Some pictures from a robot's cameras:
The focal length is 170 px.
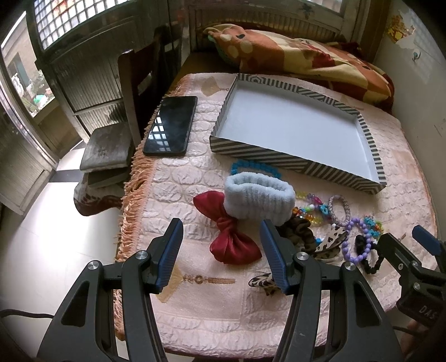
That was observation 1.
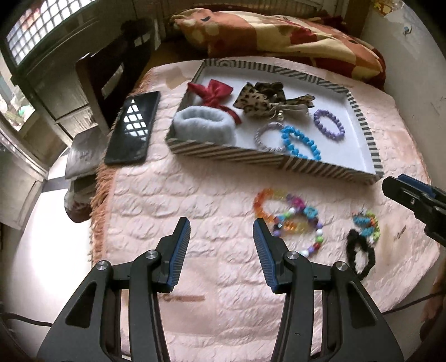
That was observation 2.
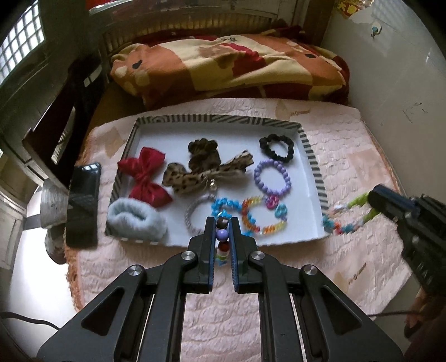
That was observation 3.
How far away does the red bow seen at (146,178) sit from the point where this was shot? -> approx. 24.5 centimeters
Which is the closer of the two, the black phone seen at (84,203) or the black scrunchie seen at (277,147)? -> the black phone
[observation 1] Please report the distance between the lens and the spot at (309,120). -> approx. 31.1 centimeters
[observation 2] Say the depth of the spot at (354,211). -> approx. 19.2 centimeters
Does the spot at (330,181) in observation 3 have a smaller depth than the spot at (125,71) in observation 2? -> yes
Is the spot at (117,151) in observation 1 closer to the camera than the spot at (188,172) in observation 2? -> no
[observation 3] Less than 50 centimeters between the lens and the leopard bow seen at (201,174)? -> yes
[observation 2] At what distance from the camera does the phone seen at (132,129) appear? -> approx. 24.2 centimeters
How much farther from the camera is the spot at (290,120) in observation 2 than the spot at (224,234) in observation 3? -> 14.3 centimeters
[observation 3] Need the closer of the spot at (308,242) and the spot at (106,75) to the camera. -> the spot at (308,242)
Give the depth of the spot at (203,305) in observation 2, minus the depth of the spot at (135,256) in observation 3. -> -5.8 centimeters
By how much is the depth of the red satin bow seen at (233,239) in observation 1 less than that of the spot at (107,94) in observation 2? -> 13.2 centimeters
